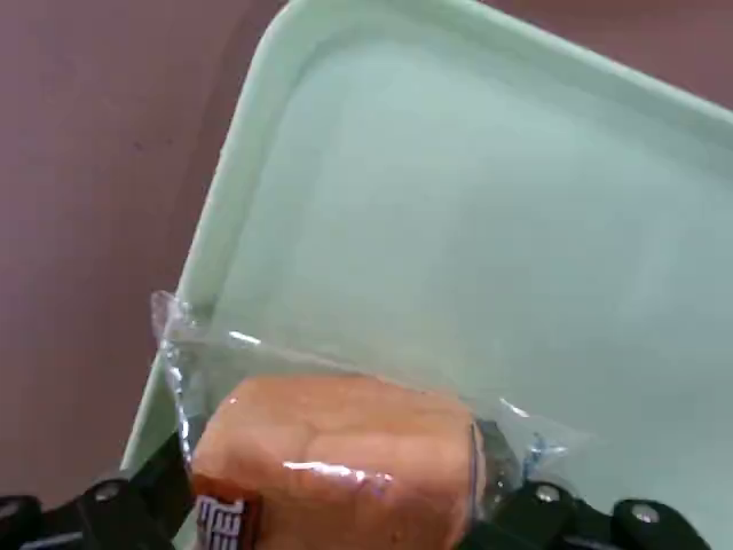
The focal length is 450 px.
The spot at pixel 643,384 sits 14 cm from the camera.
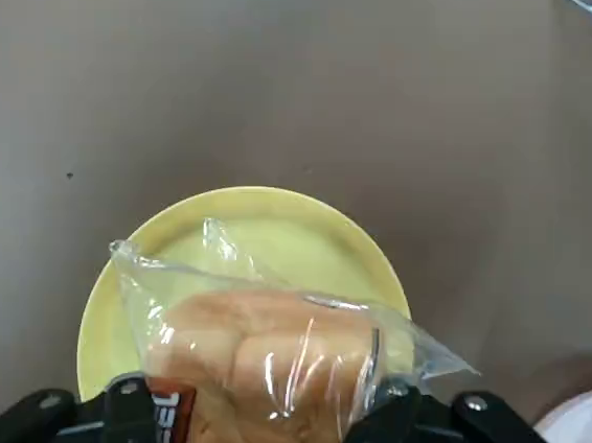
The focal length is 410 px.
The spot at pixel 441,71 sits 26 cm from the camera.
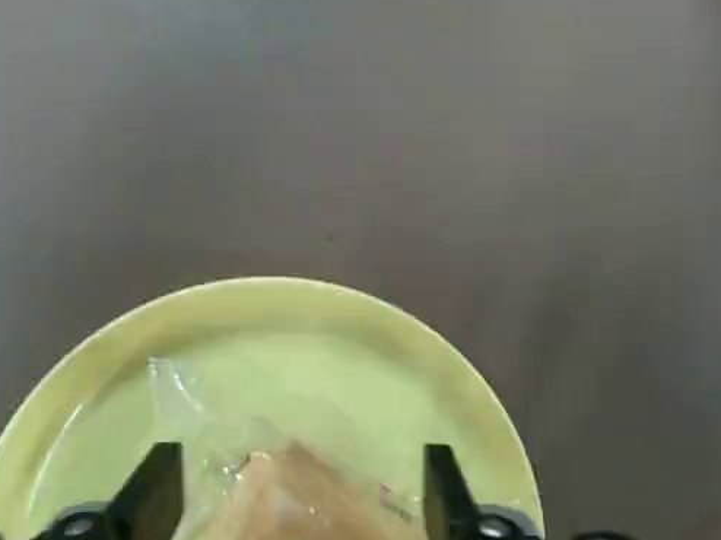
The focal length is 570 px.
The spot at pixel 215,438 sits 19 cm from the camera.
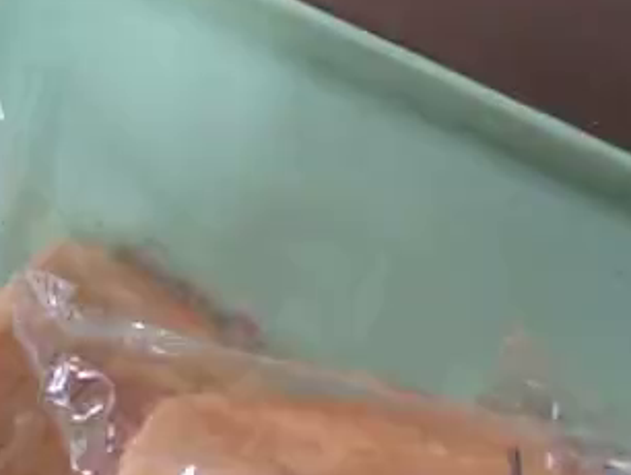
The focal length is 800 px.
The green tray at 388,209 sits 20 cm from the camera.
